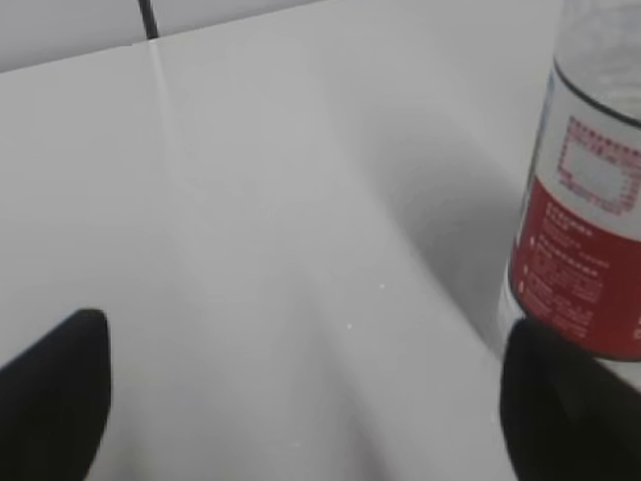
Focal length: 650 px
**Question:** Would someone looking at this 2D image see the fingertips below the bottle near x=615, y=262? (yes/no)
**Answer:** Yes.

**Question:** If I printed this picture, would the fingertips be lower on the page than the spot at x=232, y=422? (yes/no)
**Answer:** No.

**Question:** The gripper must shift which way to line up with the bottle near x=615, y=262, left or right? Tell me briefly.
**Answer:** Right.

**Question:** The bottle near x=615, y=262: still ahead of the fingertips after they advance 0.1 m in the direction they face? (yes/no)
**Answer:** no

